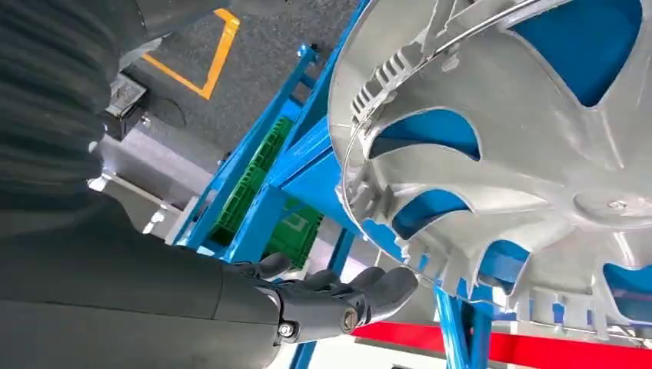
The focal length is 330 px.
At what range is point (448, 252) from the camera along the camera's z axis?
30.4cm

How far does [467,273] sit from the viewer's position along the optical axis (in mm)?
306

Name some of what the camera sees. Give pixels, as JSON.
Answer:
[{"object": "hubcap", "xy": [538, 154]}]
